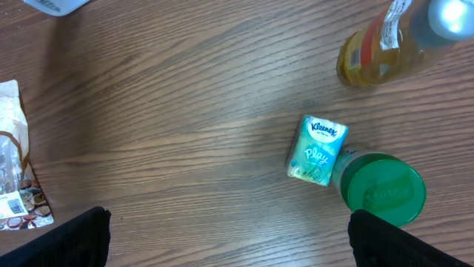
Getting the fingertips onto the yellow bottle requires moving 0.108 m right, 0.064 m up and 0.087 m forward.
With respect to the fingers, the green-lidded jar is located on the right.
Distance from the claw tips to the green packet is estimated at 0.201 m.
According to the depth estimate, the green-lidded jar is 0.213 m from the camera.
